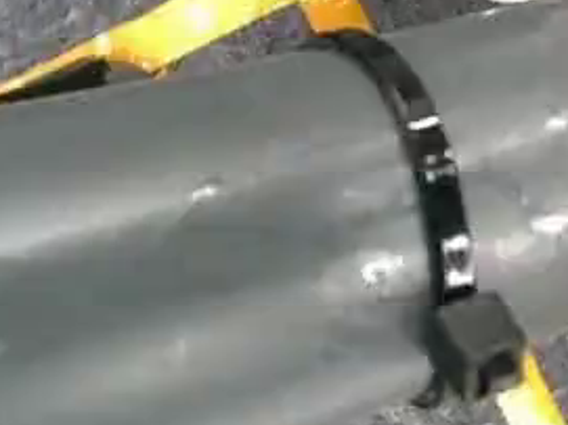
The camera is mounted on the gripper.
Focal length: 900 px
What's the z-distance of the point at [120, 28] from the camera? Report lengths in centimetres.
72.3 centimeters

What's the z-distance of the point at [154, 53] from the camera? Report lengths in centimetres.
72.9 centimeters

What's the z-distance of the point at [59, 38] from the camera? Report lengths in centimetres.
72.0 centimeters

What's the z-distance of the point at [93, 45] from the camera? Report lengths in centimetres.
72.3 centimeters

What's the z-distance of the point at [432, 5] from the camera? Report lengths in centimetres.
73.9 centimeters

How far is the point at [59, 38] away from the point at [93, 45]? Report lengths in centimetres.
2.6 centimeters

